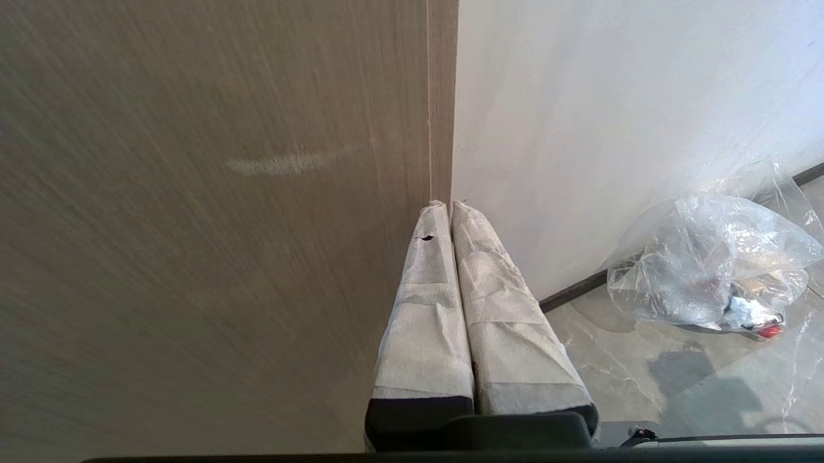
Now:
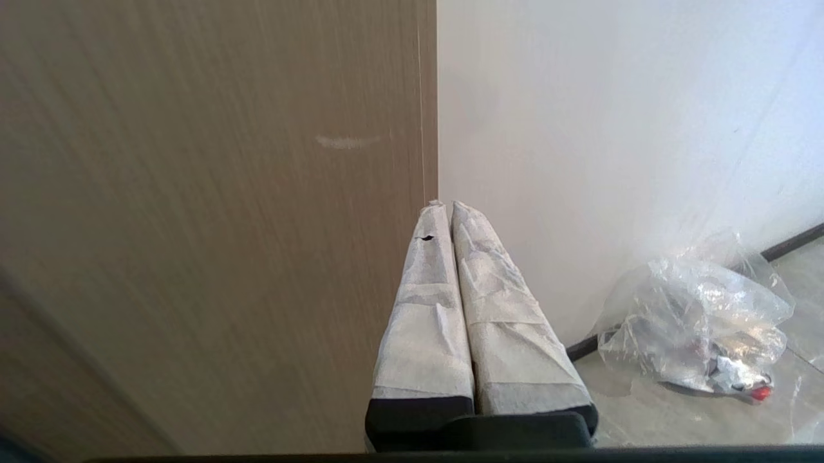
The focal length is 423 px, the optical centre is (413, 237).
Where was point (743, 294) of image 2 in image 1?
[774, 235]
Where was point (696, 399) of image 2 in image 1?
[701, 335]
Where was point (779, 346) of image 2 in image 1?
[799, 286]
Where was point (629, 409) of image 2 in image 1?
[632, 346]
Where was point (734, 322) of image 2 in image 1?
[759, 265]
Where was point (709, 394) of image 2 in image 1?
[716, 331]
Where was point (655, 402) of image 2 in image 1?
[659, 338]
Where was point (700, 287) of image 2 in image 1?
[729, 227]
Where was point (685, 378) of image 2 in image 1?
[694, 317]
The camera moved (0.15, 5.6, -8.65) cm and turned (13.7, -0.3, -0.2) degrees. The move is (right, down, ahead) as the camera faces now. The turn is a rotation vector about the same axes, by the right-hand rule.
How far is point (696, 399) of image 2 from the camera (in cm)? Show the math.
Match in image 1: (701, 335)
Lens distortion: small
With the camera's turn undone = (701, 335) rotated by (-13.7, 0.3, 0.2) degrees = (730, 452)
Disparity in y = 452 - 399 = 53 px
Pixels from centre = 452 - 237 = 215 px
Depth = (focal length * move down - pixels from centre * move ahead) / disparity = (423 * 5.6 - 215 * (-8.65)) / 53 = (2368.8 - (-1859.75)) / 53 = 4228.55 / 53 = 79.8 cm
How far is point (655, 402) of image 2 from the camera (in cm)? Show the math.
Match in image 1: (659, 338)
Lens distortion: small
With the camera's turn undone = (659, 338) rotated by (-13.7, 0.3, 0.2) degrees = (685, 455)
Disparity in y = 455 - 402 = 53 px
Pixels from centre = 455 - 237 = 218 px
Depth = (focal length * move down - pixels from centre * move ahead) / disparity = (423 * 5.6 - 218 * (-8.65)) / 53 = (2368.8 - (-1885.7)) / 53 = 4254.5 / 53 = 80.3 cm
